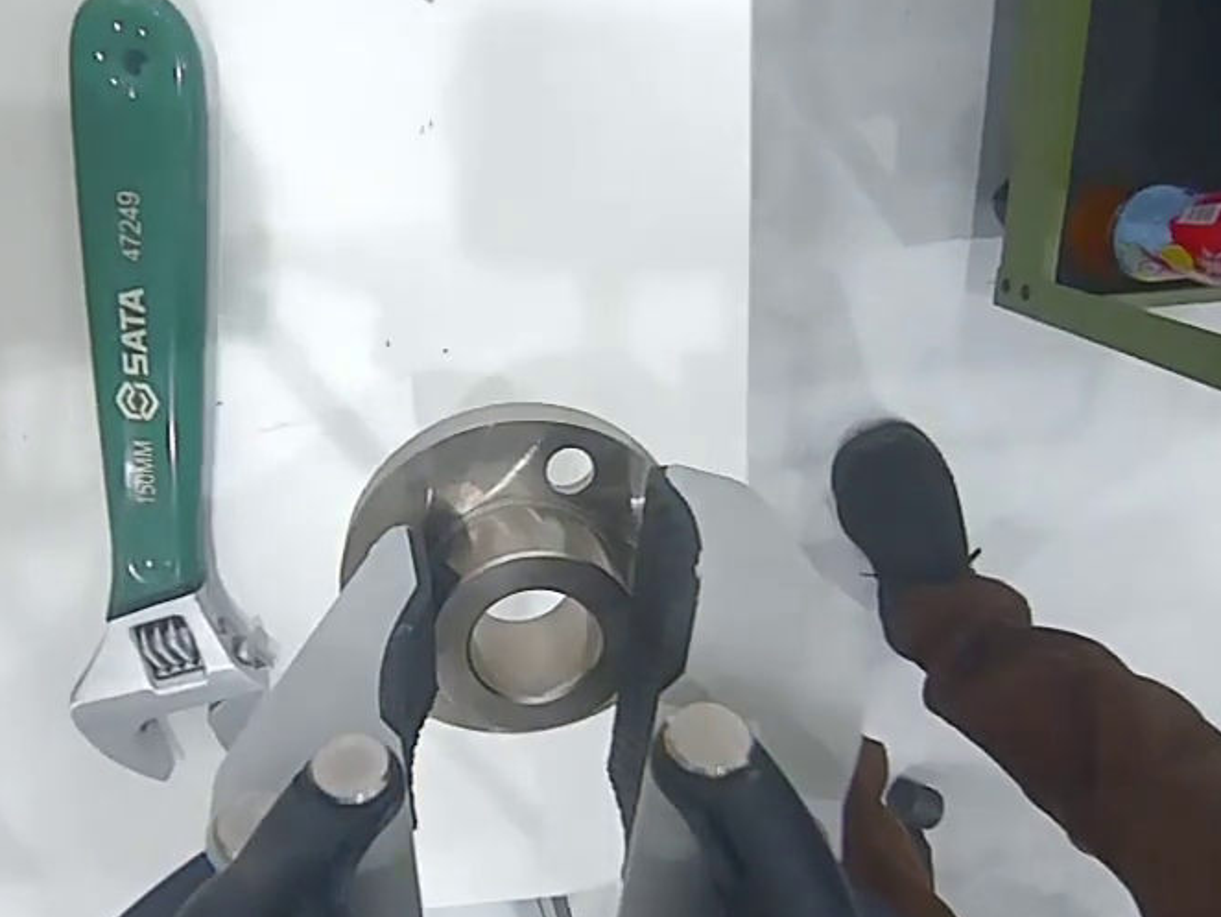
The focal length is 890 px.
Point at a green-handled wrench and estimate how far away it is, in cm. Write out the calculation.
Location: (174, 646)
Edge pixels: (168, 0), (170, 771)
Apparent span = √((170 - 168)² + (771 - 0)²) = 771 px
Real span ≈ 15.9 cm
Distance = focal length · real span / apparent span = 890 · 15.9 / 771 = 18.4 cm
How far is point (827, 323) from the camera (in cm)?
79.3
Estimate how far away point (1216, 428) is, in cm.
85.8
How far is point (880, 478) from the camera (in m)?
0.83
